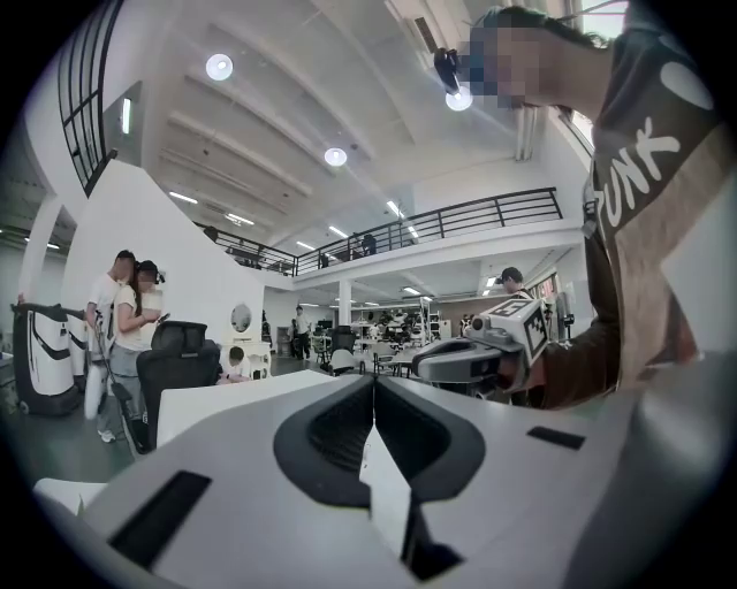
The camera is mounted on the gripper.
[request] Which object has the greater depth, the surface at (514, 255) or the surface at (321, 222)?
[reply] The surface at (321, 222).
[request] How far is the surface at (291, 265) from me, looking through this camera?
[reply] 5.59 m.
[request] Which of the two, the surface at (395, 280) or the surface at (502, 206), is further from the camera?
[reply] The surface at (395, 280).
[request] What's the camera's distance to the surface at (431, 157)?
[reply] 3.95 m.
